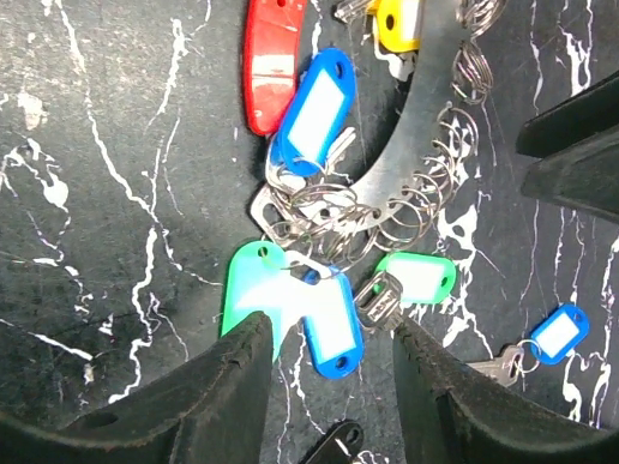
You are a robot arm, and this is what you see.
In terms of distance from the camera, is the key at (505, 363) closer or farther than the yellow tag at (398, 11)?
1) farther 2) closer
1) farther
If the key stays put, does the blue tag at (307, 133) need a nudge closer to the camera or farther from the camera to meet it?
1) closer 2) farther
2) farther
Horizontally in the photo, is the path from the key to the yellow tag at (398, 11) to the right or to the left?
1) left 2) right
1) left
